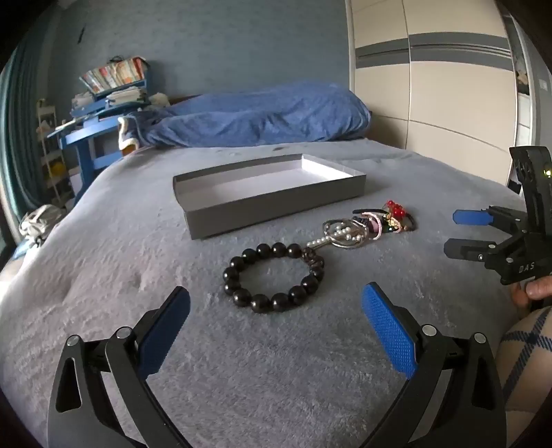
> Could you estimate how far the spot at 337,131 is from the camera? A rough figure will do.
100 centimeters
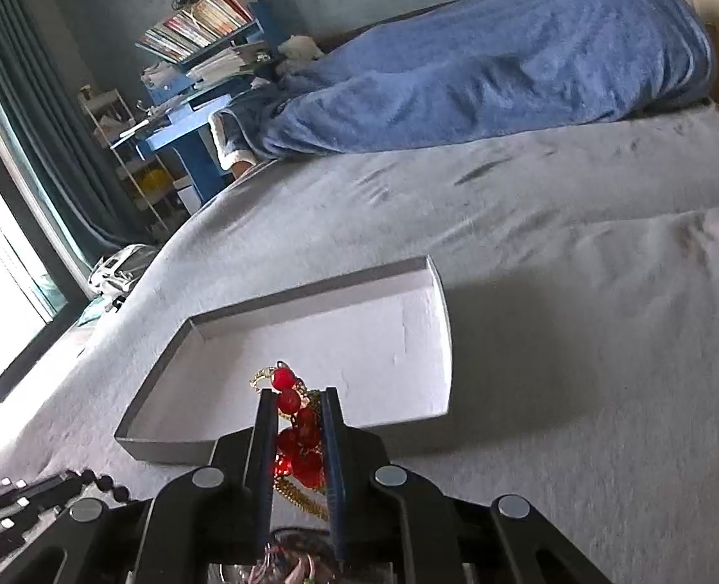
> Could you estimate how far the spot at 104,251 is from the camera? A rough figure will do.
179 centimeters
